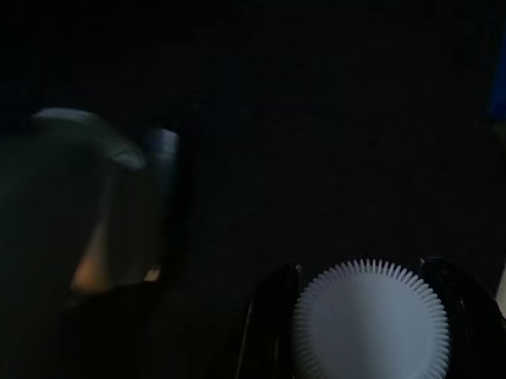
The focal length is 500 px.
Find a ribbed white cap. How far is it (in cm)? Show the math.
Position in the image: (372, 349)
Edge pixels: (293, 347), (447, 347)
Apparent size = 447 − 293 = 154 px
Real size ≈ 2.4 cm
Depth = focal length × real size ÷ apparent size = 500 × 2.4 ÷ 154 = 7.8 cm
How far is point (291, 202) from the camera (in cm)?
60.5
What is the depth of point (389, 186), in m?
0.62
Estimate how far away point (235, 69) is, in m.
0.58
